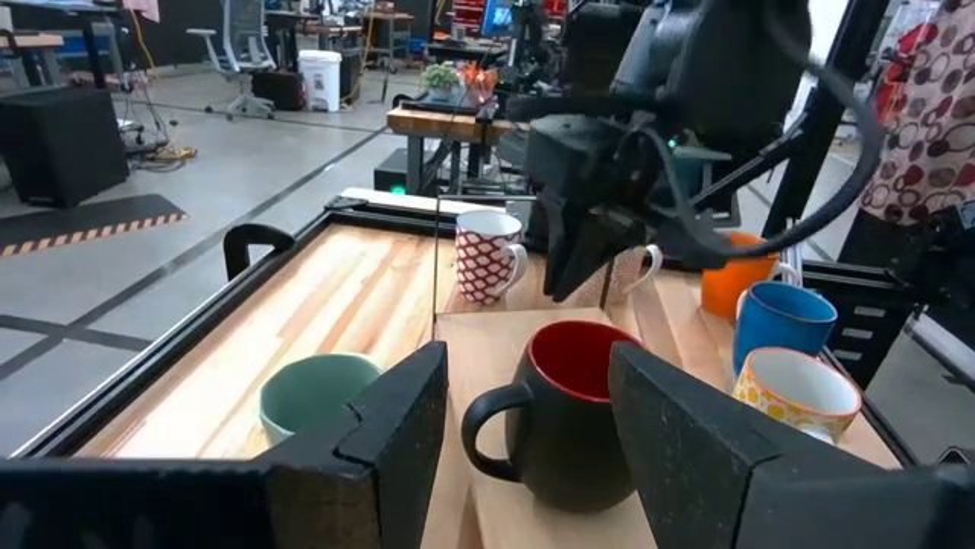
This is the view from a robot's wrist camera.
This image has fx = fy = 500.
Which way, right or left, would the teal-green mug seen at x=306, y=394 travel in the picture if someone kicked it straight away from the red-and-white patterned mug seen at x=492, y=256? left
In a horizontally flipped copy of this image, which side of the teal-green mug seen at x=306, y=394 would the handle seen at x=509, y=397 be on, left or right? left
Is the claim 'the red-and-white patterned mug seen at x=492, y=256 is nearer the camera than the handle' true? no
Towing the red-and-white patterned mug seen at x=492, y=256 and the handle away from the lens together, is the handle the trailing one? yes
